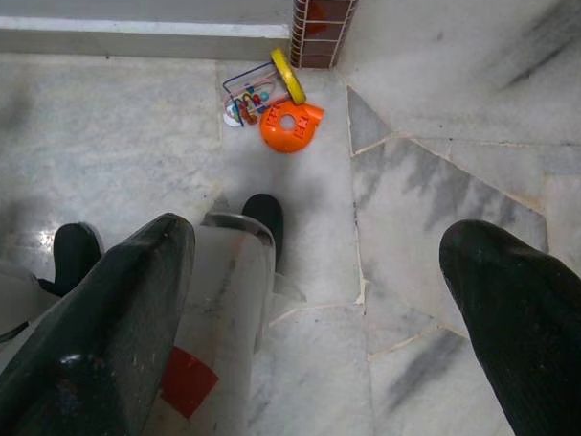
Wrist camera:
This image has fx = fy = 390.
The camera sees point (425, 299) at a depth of 65.1 cm.
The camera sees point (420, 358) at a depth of 65.5 cm.
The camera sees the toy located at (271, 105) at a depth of 61.6 cm.
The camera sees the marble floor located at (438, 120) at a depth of 64.4 cm.
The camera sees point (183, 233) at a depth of 9.4 cm.
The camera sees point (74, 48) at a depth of 59.7 cm.
